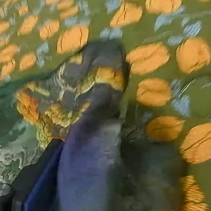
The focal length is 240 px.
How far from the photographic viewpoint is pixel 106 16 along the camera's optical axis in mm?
285

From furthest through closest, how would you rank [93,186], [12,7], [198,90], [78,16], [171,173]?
[12,7]
[78,16]
[198,90]
[171,173]
[93,186]

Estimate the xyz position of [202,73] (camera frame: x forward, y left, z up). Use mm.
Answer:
(183, -80, 26)

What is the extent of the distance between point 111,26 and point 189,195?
8.10 inches

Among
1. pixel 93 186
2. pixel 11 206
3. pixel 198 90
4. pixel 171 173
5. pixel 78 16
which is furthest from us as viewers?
pixel 78 16

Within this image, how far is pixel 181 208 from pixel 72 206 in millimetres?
70

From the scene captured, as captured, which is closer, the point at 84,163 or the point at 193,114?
the point at 84,163

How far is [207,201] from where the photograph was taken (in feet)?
0.41

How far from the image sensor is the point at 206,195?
5.04 inches

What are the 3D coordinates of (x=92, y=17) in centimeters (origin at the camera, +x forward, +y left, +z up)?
(29.4, 2.0, 11.3)

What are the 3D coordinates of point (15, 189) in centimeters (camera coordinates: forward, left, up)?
(8.1, 3.5, -3.2)

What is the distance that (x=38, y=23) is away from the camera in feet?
1.12

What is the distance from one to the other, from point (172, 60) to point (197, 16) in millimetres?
66

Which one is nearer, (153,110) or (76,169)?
(76,169)

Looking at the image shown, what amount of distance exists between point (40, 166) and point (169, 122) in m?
0.11

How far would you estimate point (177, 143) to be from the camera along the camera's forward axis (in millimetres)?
160

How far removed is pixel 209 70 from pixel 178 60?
0.03 m

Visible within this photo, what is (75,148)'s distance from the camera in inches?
4.12

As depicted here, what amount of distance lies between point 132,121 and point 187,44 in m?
0.09

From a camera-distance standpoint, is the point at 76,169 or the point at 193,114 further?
the point at 193,114

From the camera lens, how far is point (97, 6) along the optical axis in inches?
12.12

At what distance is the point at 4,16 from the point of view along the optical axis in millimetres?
424

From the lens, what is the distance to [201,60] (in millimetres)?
190
